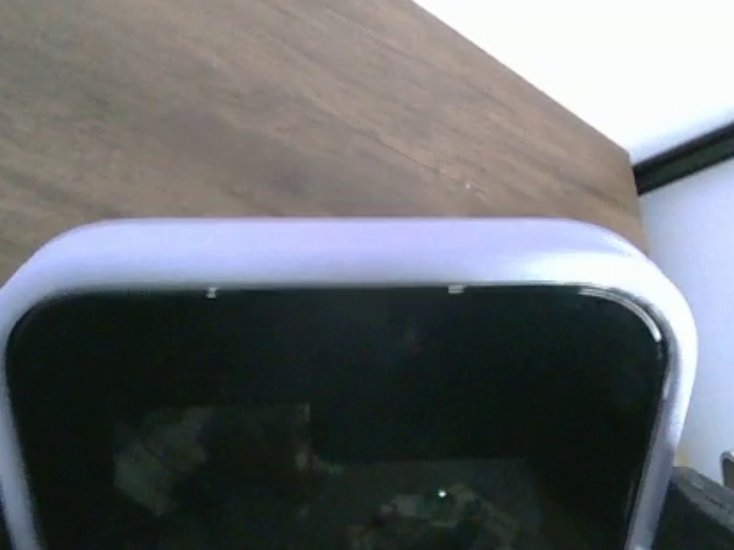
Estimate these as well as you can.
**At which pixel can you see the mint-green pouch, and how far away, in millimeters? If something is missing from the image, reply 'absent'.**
absent

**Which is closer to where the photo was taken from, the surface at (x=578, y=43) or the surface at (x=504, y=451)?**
surface at (x=504, y=451)

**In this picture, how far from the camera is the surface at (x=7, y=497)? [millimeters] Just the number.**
78

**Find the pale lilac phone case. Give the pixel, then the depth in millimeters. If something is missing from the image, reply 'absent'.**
(x=330, y=254), 70 millimetres

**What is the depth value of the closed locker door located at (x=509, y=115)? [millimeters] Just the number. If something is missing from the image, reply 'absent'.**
absent

